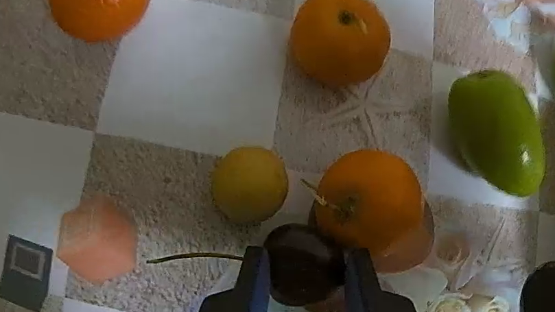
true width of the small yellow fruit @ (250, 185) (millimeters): 26
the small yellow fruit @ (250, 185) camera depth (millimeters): 132
